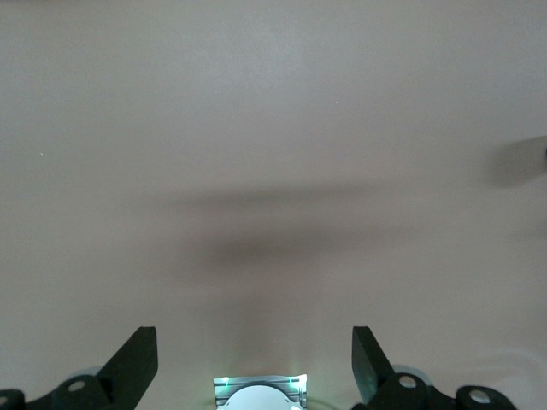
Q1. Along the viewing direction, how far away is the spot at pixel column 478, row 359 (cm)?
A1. 70 cm

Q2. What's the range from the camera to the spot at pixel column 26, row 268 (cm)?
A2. 61 cm

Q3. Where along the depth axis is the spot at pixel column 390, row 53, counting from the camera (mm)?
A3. 521 mm

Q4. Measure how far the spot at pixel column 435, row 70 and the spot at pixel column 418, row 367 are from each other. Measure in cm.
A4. 59 cm

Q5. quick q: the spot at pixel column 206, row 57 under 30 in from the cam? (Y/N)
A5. Y

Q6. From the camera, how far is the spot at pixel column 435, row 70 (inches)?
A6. 21 in

